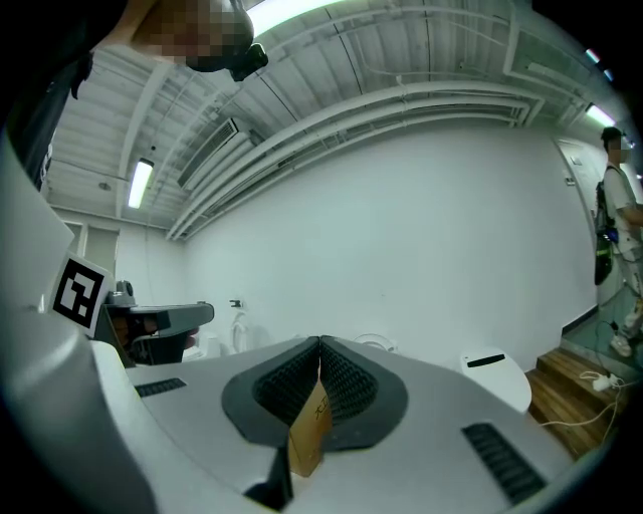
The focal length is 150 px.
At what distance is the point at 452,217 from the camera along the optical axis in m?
0.955

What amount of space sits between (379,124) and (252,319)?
2561 mm

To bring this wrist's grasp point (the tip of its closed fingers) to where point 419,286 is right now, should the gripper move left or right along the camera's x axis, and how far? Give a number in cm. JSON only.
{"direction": "right", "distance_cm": 74.2}

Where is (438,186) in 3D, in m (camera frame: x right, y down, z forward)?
(0.989, -0.597, 1.024)

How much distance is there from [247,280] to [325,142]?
1853 mm

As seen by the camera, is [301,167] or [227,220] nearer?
[301,167]

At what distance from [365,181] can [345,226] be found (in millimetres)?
482

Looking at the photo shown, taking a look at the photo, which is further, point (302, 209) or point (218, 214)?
point (218, 214)

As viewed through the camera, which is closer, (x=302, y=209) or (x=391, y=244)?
(x=391, y=244)

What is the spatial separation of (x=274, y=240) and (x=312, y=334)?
1058 millimetres

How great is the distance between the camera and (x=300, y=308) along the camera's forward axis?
4.544 feet

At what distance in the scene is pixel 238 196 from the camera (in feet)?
6.456

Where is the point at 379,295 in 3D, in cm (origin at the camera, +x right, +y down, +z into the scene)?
(45.4, 30.4, 112.6)

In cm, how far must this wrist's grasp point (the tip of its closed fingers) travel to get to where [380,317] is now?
117.1

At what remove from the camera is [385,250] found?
1158 mm

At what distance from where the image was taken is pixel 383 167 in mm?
1252

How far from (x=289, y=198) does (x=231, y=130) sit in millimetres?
935

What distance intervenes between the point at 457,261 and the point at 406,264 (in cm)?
40.2

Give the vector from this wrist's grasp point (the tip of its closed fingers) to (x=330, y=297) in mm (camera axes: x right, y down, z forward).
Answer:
(83, 301, 1181)

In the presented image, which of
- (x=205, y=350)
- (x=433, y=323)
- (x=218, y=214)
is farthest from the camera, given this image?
(x=218, y=214)

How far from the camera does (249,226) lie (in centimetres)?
186.8

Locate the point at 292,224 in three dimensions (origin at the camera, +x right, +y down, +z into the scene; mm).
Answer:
(-300, -345, 1568)

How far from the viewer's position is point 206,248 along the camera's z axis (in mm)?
2321

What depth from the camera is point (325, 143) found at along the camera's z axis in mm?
1460

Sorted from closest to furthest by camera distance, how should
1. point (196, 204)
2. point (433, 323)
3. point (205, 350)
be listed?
point (433, 323) < point (205, 350) < point (196, 204)

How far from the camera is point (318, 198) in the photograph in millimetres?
1485

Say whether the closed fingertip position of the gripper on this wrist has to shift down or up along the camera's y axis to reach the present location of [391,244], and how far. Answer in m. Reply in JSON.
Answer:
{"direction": "up", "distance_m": 0.153}
